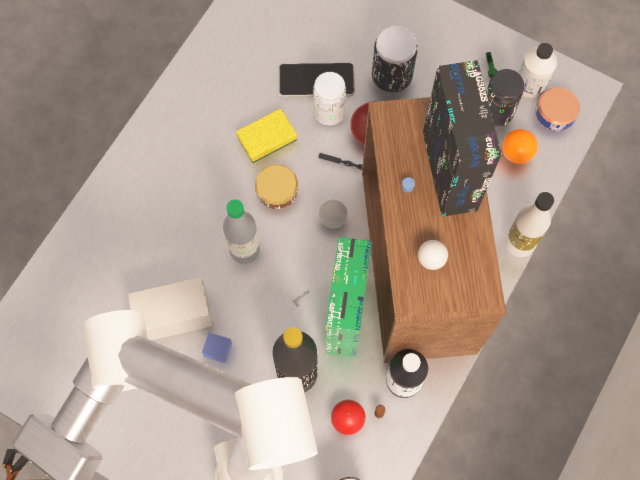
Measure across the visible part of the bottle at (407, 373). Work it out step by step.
Actual size ≈ 6.4 cm
Opposite edges: (389, 367), (424, 379)
Apparent size = √((424 − 389)² + (379 − 367)²) = 37 px
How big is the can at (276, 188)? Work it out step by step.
Actual size ≈ 9.0 cm
Opposite edges: (276, 164), (276, 208)
Apparent size = 208 − 164 = 44 px
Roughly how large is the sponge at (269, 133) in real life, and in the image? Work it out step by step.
Actual size ≈ 10.8 cm
Opposite edges: (243, 147), (290, 123)
Apparent size = √((290 − 243)² + (147 − 123)²) = 53 px
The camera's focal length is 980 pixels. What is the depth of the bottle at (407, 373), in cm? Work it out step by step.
Distance = focal length × actual size / apparent size = 980 × 6.4 / 37 = 169.5 cm
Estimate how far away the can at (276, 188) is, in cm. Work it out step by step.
Distance = focal length × actual size / apparent size = 980 × 9.0 / 44 = 200.5 cm
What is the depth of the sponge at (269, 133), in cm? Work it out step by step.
Distance = focal length × actual size / apparent size = 980 × 10.8 / 53 = 199.7 cm
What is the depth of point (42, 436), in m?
1.423
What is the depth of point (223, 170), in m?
1.971
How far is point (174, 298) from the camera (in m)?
1.797
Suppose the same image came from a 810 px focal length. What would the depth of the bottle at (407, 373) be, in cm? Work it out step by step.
Distance = focal length × actual size / apparent size = 810 × 6.4 / 37 = 140.1 cm
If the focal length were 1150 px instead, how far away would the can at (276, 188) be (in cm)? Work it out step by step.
Distance = focal length × actual size / apparent size = 1150 × 9.0 / 44 = 235.2 cm
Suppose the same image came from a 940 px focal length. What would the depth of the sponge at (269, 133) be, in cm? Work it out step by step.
Distance = focal length × actual size / apparent size = 940 × 10.8 / 53 = 191.5 cm
